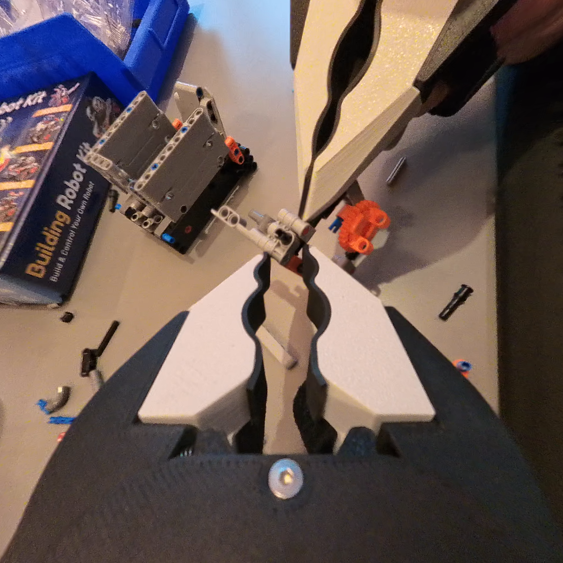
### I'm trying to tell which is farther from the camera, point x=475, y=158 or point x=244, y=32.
point x=244, y=32

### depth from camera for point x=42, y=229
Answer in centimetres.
24.8

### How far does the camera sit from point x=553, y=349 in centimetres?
13.3

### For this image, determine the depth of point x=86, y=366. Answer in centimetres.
23.0

